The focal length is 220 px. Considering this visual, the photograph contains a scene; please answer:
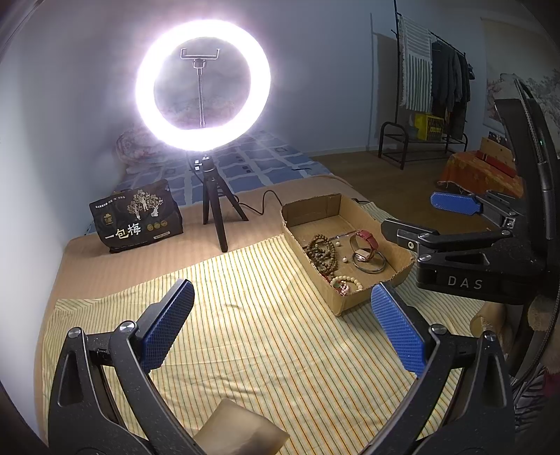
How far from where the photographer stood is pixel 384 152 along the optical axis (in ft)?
6.377

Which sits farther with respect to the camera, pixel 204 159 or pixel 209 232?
pixel 209 232

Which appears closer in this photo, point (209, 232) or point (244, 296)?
point (244, 296)

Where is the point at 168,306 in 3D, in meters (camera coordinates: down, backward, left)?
(0.037, -0.079, 0.048)

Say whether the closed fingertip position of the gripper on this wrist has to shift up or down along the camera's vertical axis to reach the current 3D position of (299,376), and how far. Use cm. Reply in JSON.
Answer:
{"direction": "down", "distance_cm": 17.2}

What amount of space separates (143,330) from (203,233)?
1.525 feet

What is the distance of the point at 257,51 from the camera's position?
0.915 feet

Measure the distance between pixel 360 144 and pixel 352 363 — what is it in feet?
6.961

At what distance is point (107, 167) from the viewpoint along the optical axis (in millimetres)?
817

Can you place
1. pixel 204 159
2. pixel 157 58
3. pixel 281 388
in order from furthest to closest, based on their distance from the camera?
pixel 204 159 → pixel 157 58 → pixel 281 388

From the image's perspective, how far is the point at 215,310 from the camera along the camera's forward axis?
32.6cm

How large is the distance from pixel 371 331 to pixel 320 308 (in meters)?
0.092

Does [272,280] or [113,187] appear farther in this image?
[113,187]

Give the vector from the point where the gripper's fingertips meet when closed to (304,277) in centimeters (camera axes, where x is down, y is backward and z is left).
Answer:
(6.7, -24.6, -4.4)

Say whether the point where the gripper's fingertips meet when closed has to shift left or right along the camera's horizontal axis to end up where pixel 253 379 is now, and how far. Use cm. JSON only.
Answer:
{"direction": "left", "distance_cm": 3.6}

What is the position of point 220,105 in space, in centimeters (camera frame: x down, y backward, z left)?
(-20.6, -33.7, 10.7)

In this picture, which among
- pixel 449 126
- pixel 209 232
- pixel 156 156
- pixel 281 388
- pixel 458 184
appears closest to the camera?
pixel 281 388

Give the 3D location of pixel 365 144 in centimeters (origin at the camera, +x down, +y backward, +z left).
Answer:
(-78.9, -199.8, -87.5)

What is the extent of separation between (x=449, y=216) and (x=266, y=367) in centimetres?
136.2

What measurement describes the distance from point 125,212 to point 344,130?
1.921m

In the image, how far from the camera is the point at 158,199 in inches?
17.72

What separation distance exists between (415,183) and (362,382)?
62.57 inches

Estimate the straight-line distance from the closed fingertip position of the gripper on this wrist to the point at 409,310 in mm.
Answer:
79

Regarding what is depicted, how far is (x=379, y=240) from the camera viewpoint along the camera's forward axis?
0.404m

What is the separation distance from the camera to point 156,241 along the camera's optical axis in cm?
48.0

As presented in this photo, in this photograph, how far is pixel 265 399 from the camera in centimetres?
20.5

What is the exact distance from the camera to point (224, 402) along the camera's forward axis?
198 mm
